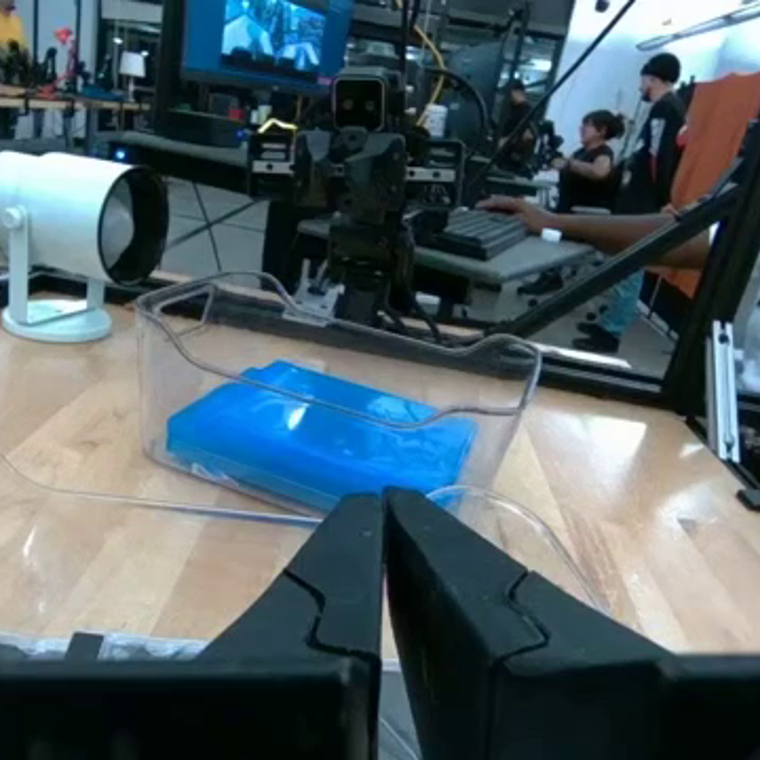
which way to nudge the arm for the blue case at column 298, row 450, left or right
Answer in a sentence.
It's left for the blue case.
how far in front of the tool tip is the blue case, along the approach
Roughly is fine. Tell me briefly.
Looks like 31 cm.
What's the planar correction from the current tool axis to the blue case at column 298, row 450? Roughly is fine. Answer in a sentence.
Move 2 cm left and 14 cm down.
